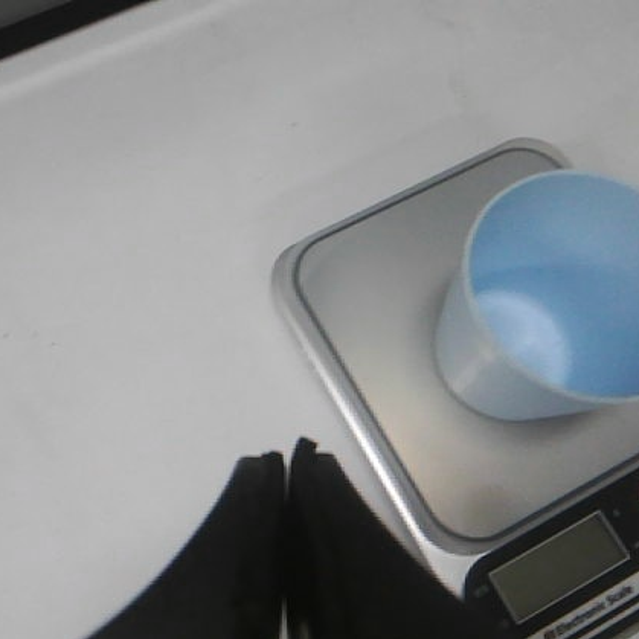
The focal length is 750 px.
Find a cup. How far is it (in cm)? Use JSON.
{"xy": [580, 301], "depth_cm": 28.2}
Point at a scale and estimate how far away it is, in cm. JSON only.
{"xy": [574, 526], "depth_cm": 30.1}
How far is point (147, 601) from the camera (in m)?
0.07
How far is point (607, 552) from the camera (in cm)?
29.9
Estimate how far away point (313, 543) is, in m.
0.09
